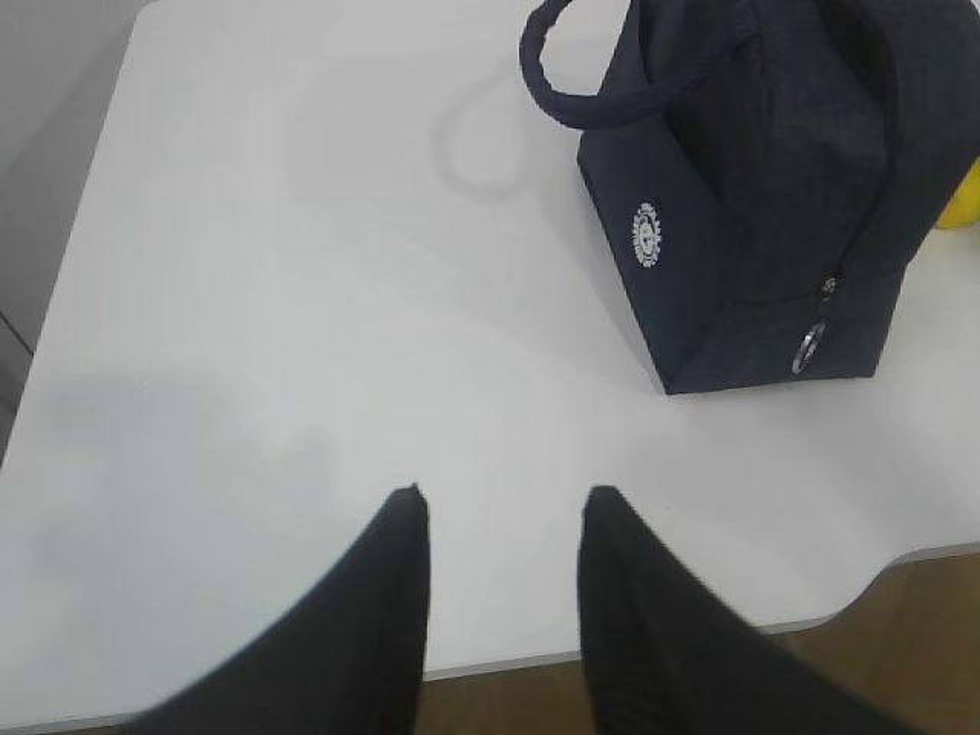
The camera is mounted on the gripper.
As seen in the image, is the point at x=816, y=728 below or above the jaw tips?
Below.
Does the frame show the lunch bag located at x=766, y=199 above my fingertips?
Yes.
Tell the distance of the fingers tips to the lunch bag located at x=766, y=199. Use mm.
About 255 millimeters.
